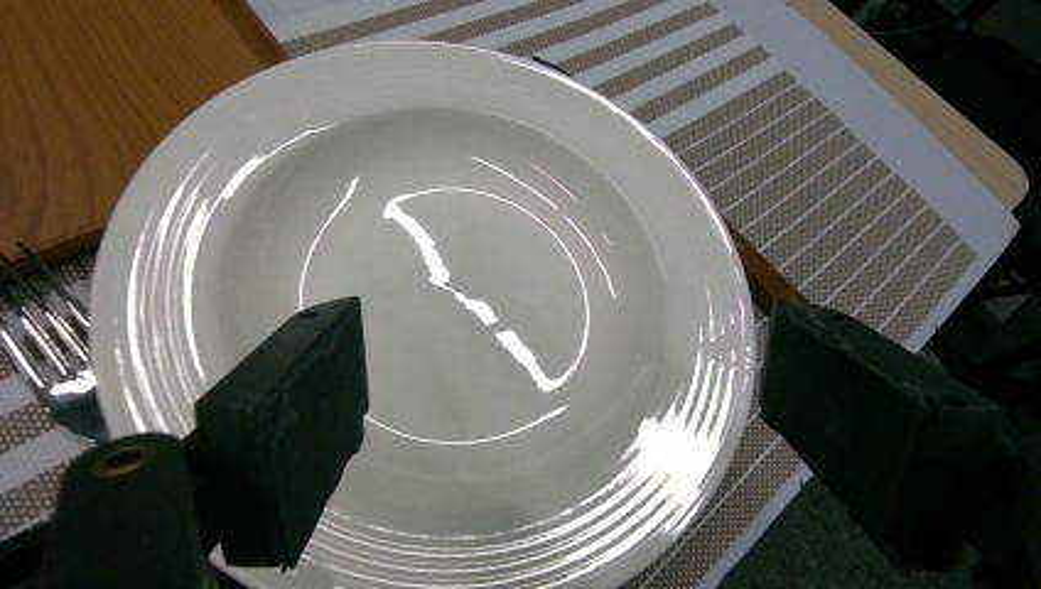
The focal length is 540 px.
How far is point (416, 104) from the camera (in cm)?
21.3
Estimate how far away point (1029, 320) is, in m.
1.101
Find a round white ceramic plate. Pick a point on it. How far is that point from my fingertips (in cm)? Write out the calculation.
Where the fingertips would meet: pixel (561, 325), depth ~ 11.2 cm
Round white ceramic plate: pixel (406, 175), depth ~ 21.6 cm
Ahead = object depth - fingertip depth = 21.6 - 11.2 = 10.4 cm
Right of the fingertips ~ -5.5 cm
Down from the fingertips ~ -5.5 cm
Straight-line distance = sqrt(ahead**2 + right**2 + down**2) = sqrt(10.4**2 + (-5.5)**2 + (-5.5)**2) = 13.0 cm
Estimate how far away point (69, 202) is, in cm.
19.0
